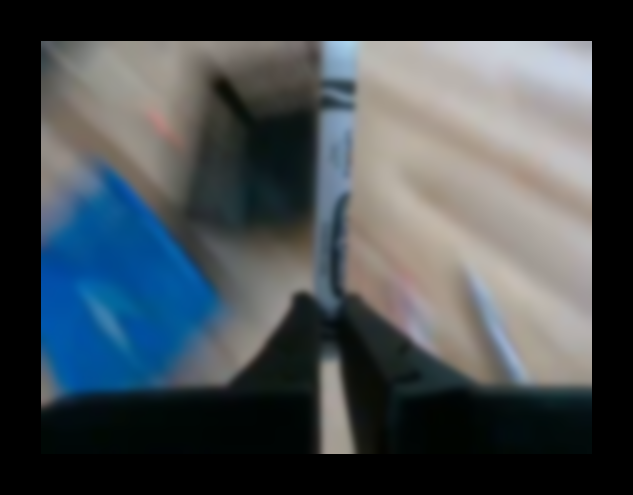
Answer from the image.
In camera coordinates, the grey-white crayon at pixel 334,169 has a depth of 92 millimetres.
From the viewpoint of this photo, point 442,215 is 246 millimetres away.
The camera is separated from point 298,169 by 293 millimetres.
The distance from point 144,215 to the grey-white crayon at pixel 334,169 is 197 millimetres.
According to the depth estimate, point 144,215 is 247 millimetres from the camera.
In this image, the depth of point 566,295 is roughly 210 millimetres.
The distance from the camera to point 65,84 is 438 millimetres.
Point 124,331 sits 287 millimetres from the camera.
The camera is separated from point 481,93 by 269 millimetres.
